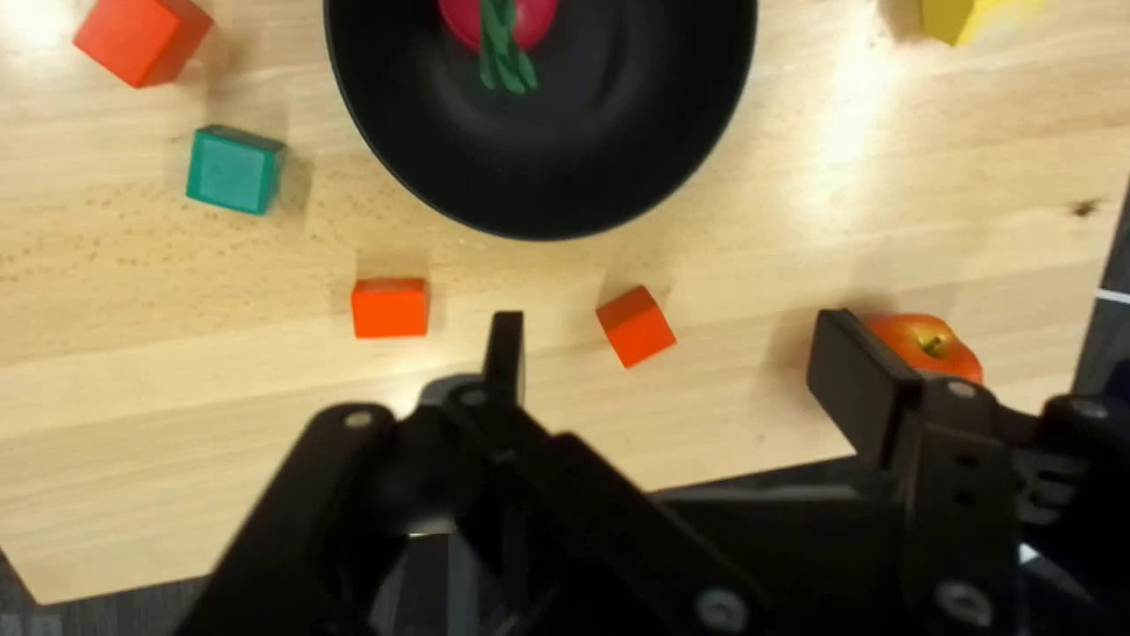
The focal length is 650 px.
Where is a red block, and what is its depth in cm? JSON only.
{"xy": [636, 328], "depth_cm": 35.4}
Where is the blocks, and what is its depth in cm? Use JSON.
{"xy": [231, 172], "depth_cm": 29.6}
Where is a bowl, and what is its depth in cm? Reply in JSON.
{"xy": [565, 168], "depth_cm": 32.5}
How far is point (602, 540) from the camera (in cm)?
7.6
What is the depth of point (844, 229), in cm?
38.6
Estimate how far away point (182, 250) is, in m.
0.332
